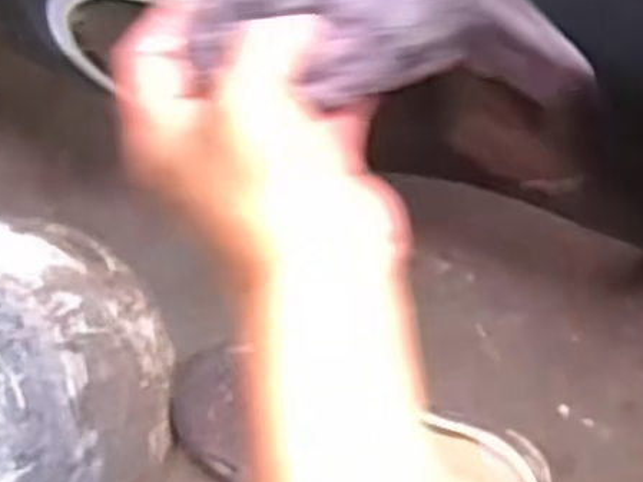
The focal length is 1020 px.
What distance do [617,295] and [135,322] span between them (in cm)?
33.8

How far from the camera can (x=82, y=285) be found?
2.284 feet

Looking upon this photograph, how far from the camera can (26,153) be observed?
0.812 meters

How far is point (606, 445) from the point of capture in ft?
2.262

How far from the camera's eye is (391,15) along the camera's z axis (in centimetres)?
40.2

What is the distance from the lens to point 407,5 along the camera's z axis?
0.405 meters

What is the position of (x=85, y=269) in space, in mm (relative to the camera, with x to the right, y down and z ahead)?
(-159, 19, 715)

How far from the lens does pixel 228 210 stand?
1.161 feet

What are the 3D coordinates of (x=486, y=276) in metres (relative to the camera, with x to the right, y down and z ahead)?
(0.116, 0.025, 0.710)

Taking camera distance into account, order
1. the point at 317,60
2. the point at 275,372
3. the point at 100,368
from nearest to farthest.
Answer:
the point at 275,372 < the point at 317,60 < the point at 100,368

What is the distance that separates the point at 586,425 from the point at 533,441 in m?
0.039

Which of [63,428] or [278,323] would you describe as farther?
[63,428]

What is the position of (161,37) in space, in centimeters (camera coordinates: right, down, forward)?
(-6.2, -8.0, 40.9)

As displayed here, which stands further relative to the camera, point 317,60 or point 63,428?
point 63,428

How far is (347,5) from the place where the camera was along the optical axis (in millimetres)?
400

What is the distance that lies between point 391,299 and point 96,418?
327 mm

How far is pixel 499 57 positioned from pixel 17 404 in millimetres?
310

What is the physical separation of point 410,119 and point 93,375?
10.24 inches

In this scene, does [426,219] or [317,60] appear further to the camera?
[426,219]

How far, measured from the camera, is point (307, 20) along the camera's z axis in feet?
1.299

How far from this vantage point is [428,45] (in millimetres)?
410

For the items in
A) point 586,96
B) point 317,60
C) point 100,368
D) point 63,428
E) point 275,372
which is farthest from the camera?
point 100,368

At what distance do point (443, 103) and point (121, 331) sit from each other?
0.871 ft
